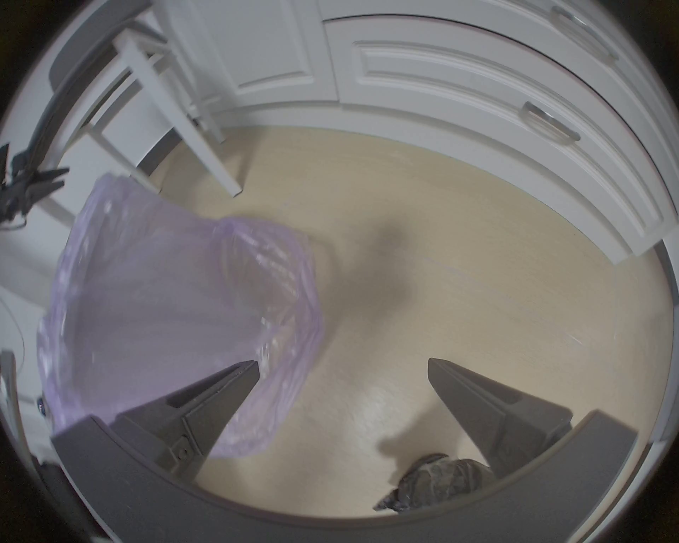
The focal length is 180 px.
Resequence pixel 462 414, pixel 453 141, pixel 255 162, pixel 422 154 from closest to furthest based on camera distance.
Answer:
pixel 462 414 → pixel 453 141 → pixel 422 154 → pixel 255 162

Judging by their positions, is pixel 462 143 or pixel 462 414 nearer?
pixel 462 414

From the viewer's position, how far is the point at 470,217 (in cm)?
26.7

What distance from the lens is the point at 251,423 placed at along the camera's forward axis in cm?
21.1

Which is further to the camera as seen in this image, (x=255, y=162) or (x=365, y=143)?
(x=255, y=162)

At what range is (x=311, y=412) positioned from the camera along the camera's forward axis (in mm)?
210

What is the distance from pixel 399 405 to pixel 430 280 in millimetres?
174

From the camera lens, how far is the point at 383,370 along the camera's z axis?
0.216 meters

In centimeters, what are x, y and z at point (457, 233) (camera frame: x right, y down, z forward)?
(19.0, -6.2, 26.2)

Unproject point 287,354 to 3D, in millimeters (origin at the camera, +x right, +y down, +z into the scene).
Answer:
(-73, 115, 239)

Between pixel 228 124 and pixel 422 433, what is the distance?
3.398ft

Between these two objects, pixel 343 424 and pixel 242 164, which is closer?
pixel 343 424

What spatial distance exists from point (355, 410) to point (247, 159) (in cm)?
60.7

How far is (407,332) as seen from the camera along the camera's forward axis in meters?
0.227

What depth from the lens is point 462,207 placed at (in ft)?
0.908

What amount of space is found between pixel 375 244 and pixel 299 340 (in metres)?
0.181

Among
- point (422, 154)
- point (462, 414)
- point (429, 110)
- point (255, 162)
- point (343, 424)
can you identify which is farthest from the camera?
point (255, 162)

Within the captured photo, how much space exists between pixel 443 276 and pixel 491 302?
8.4cm

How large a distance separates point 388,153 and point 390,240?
0.219m

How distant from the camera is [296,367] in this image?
235 mm

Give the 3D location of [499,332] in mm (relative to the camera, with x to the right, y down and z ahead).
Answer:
(228, 87, 202)

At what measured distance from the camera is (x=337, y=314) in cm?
25.2

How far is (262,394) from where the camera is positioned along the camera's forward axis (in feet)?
0.745
